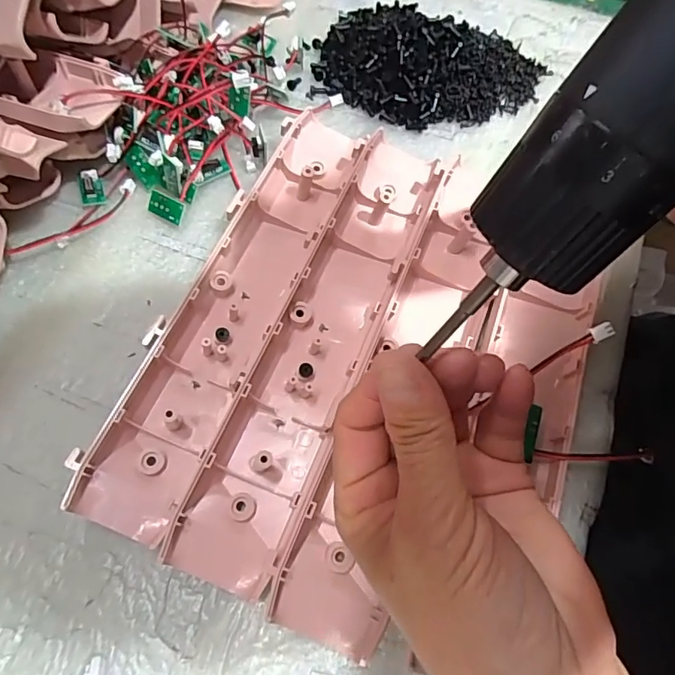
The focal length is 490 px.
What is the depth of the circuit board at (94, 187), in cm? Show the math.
Opposite edges: (88, 169), (95, 205)
True span ≈ 2.5 cm
Apparent span = √((95 - 88)² + (205 - 169)²) = 37 px
Distance = focal length · true span / apparent span = 490 · 2.5 / 37 = 33.1 cm
